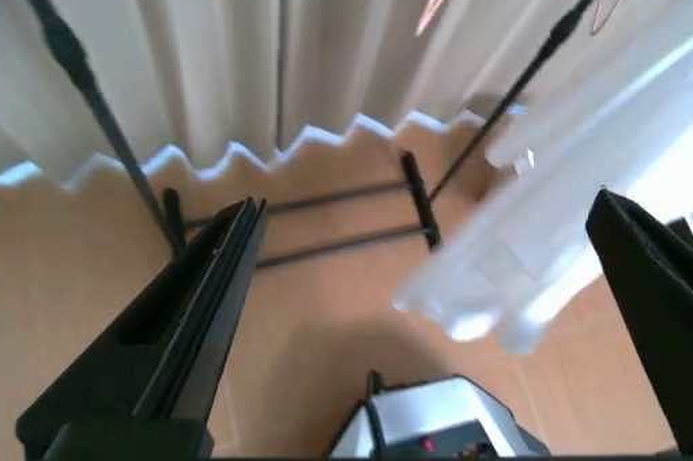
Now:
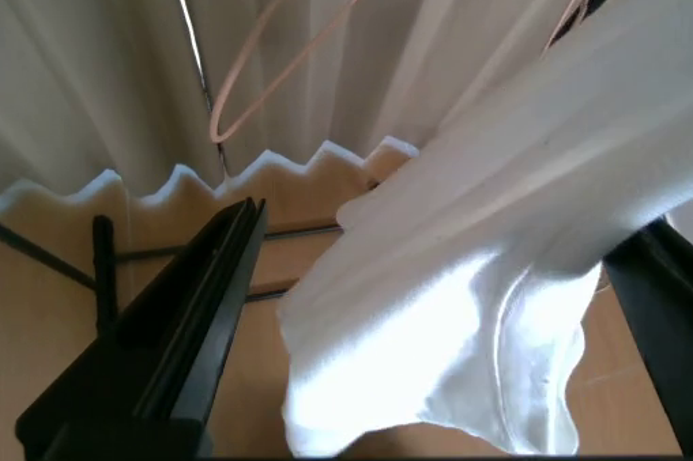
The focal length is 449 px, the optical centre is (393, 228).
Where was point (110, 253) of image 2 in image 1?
[179, 222]
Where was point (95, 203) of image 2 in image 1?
[161, 176]
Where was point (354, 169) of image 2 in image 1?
[384, 139]
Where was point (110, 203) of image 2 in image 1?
[174, 176]
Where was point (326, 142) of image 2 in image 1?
[358, 115]
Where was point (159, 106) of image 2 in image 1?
[233, 80]
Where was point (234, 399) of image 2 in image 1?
[299, 342]
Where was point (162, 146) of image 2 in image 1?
[227, 125]
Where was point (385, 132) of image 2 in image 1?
[412, 108]
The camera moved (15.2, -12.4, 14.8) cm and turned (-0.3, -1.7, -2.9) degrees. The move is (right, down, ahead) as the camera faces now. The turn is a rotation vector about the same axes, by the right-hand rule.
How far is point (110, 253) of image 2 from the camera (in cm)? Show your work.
In image 1: (179, 222)
Lens distortion: small
Without the rotation = (179, 222) rotated by (0.3, 1.7, 2.9) degrees = (196, 209)
Parallax in x = 196 - 110 = 86 px
Pixels from centre = 196 - 393 = -197 px
Depth = (focal length * move right - pixels from centre * move ahead) / parallax = (449 * 15.2 - (-197) * 14.8) / 86 = (6824.8 - (-2915.6)) / 86 = 9740.4 / 86 = 113.3 cm
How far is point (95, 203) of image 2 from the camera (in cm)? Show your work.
In image 1: (161, 176)
Lens distortion: small
Without the rotation = (161, 176) rotated by (0.3, 1.7, 2.9) degrees = (180, 163)
Parallax in x = 180 - 95 = 85 px
Pixels from centre = 180 - 393 = -213 px
Depth = (focal length * move right - pixels from centre * move ahead) / parallax = (449 * 15.2 - (-213) * 14.8) / 85 = (6824.8 - (-3152.4)) / 85 = 9977.2 / 85 = 117.4 cm
